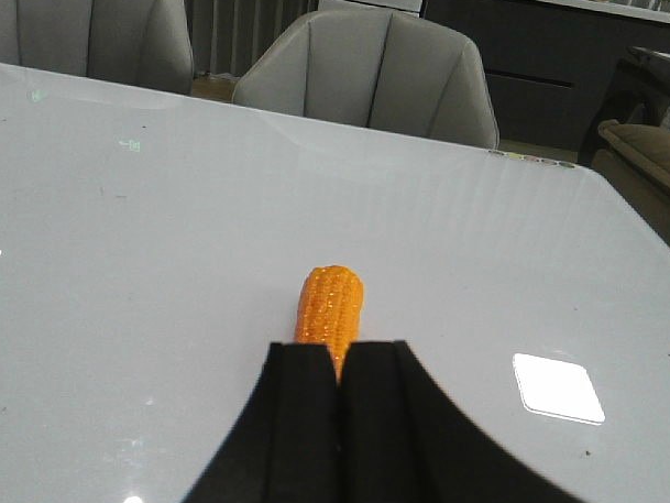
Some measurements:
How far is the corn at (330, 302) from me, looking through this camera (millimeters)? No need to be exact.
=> around 373mm
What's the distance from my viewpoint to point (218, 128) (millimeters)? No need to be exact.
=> around 771mm
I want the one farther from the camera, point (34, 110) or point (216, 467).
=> point (34, 110)
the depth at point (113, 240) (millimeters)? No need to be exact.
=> around 471mm
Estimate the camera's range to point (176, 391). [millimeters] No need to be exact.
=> around 335mm
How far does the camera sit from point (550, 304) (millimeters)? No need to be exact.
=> around 496mm
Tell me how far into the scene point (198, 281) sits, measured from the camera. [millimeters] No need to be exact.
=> around 439mm
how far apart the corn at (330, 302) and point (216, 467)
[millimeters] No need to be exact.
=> around 298mm
